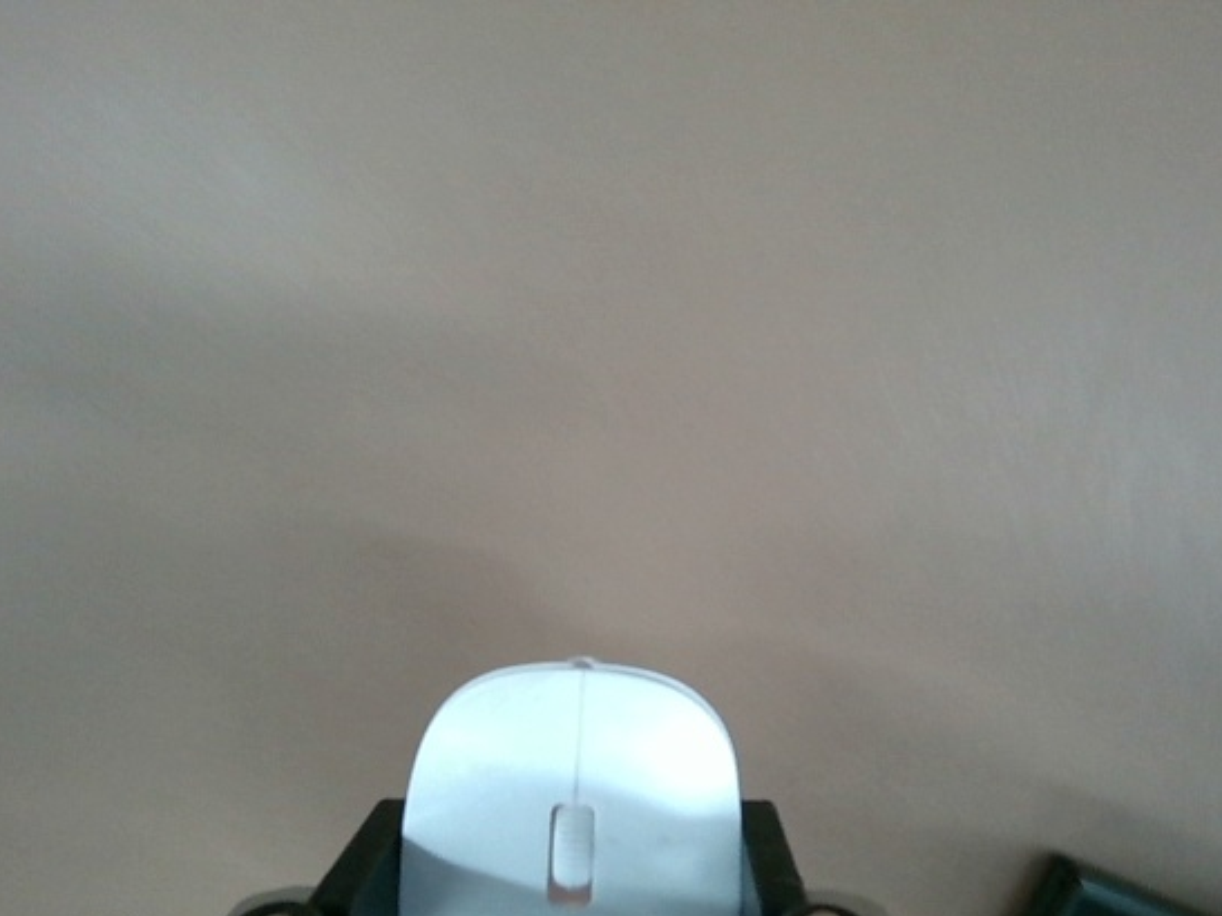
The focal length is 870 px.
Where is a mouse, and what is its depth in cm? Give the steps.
Location: (573, 859)
Endpoints: (401, 865), (742, 865)
Size in the image = 742 − 401 = 341 px
Actual size ≈ 5.6 cm
Distance = focal length × actual size ÷ size in the image = 870 × 5.6 ÷ 341 = 14.3 cm
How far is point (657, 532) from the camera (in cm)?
23.9
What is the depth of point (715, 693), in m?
0.246
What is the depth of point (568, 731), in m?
0.143
